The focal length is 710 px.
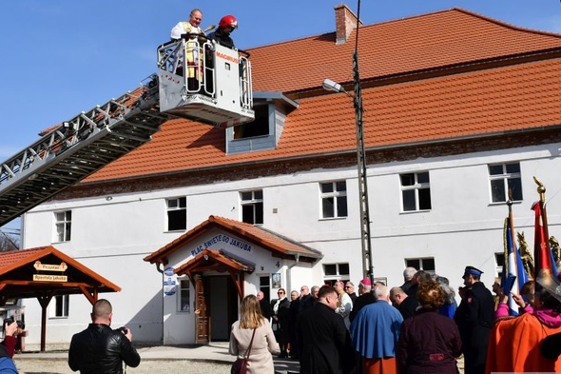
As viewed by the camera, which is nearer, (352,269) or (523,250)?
(523,250)

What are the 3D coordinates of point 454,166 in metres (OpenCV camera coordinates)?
(5.41, -0.65, 22.24)

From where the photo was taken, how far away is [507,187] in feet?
70.9

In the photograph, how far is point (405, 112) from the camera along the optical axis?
77.3 ft

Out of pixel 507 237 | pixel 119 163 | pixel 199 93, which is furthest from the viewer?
pixel 119 163

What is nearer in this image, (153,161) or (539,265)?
(539,265)

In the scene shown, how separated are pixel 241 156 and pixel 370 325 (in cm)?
1799

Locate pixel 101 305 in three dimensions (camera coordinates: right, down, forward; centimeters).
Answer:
(-161, 106, 633)

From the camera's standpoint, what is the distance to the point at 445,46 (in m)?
25.1

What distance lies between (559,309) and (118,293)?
23.1m

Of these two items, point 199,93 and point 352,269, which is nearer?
point 199,93

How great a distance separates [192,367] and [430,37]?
615 inches

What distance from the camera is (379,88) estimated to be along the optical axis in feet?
80.6

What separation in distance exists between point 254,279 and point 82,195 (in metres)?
9.31

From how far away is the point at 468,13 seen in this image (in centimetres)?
2691

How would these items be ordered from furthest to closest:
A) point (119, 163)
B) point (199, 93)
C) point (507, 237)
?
point (119, 163) > point (507, 237) > point (199, 93)

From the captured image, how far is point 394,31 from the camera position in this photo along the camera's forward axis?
27.6 m

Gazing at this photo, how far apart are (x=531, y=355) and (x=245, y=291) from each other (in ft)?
58.6

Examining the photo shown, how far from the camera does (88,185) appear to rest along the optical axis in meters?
27.8

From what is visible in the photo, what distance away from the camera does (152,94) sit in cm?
1178

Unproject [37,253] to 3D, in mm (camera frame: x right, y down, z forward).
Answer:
(-5767, 1581, 16688)

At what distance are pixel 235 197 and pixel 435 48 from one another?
8838mm

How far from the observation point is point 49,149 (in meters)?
12.4
